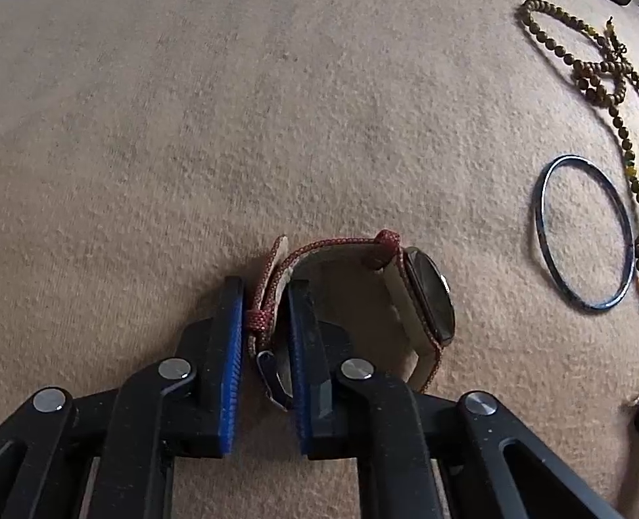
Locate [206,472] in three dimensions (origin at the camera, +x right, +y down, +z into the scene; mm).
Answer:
(-31, 66, 107)

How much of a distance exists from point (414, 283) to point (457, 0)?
15.9cm

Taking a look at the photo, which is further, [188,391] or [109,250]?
[109,250]

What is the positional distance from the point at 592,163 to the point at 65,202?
0.226m

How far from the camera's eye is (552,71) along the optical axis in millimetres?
174

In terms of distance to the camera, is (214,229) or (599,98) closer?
(214,229)

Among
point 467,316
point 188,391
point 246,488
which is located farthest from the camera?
point 467,316

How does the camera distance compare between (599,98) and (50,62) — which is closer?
(50,62)

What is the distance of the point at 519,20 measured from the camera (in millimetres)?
179

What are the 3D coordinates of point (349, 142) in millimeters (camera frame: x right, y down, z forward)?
(11, -41, 139)

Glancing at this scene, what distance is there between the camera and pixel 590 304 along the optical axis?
0.470 ft

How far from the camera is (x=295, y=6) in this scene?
15.0 cm

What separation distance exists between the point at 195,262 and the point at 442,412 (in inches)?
3.24

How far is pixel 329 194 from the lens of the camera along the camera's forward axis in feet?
0.436

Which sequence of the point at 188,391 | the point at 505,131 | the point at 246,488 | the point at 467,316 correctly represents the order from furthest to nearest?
the point at 505,131 > the point at 467,316 > the point at 246,488 > the point at 188,391

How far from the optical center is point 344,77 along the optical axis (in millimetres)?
145

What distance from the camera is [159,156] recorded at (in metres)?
0.124

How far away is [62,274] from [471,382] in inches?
5.44

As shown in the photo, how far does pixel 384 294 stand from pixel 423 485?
7.7 cm

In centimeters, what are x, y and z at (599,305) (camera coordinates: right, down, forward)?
(12.1, 2.5, 14.4)

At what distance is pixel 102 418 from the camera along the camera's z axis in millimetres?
68

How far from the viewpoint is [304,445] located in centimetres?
7.2

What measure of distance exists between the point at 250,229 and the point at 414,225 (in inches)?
2.18
